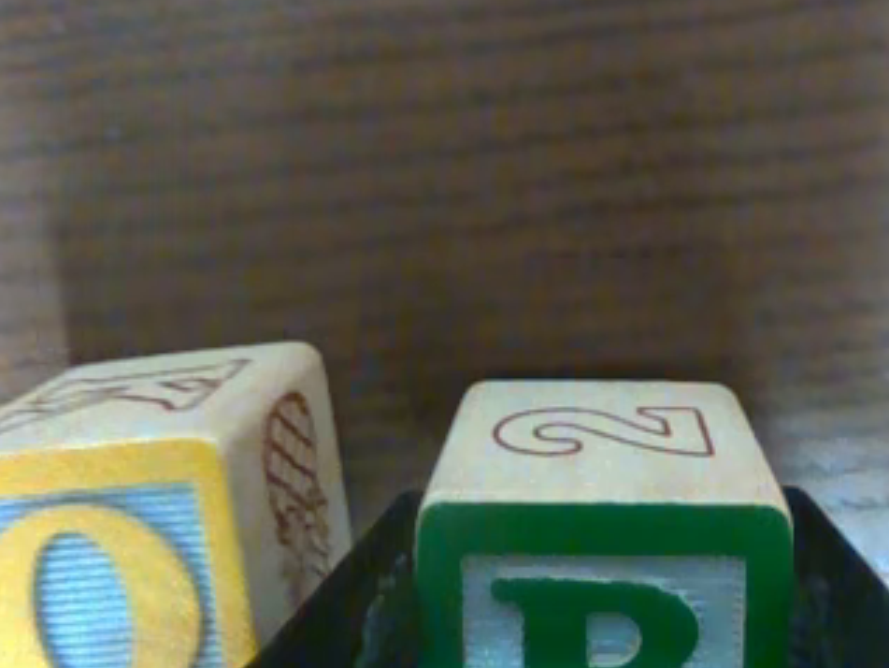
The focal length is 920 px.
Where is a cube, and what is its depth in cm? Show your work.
Position in the image: (604, 557)
Endpoints: (416, 555), (792, 555)
Size in the image = 792 − 416 = 376 px
Real size ≈ 3.0 cm
Depth = focal length × real size / size in the image = 920 × 3.0 / 376 = 7.3 cm
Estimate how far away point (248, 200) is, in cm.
10.2
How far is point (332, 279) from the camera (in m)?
0.103
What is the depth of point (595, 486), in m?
0.073
